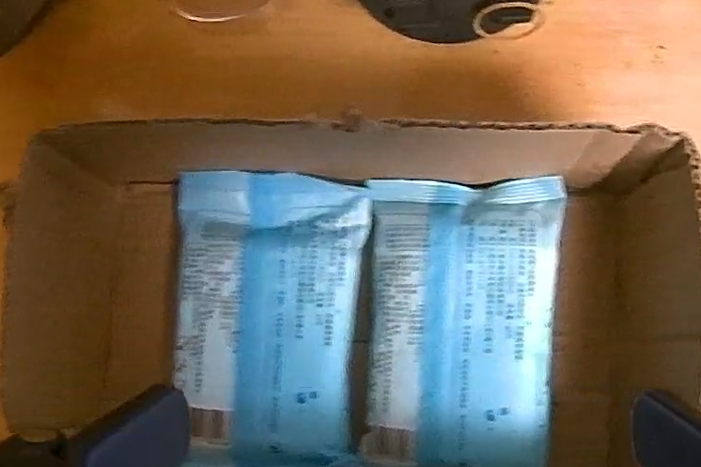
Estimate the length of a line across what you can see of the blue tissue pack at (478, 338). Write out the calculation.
Real size ≈ 6.7 cm
Opposite edges: (371, 333), (550, 343)
Apparent size = √((550 − 371)² + (343 − 333)²) = 179 px
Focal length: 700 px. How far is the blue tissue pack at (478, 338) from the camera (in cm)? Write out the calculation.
Distance = focal length × real size / apparent size = 700 × 6.7 / 179 = 26.2 cm
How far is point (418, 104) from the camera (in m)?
0.300
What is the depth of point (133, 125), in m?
0.223
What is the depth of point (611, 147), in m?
0.232
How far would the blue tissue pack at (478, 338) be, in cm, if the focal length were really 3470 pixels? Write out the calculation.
Distance = focal length × real size / apparent size = 3470 × 6.7 / 179 = 129.9 cm
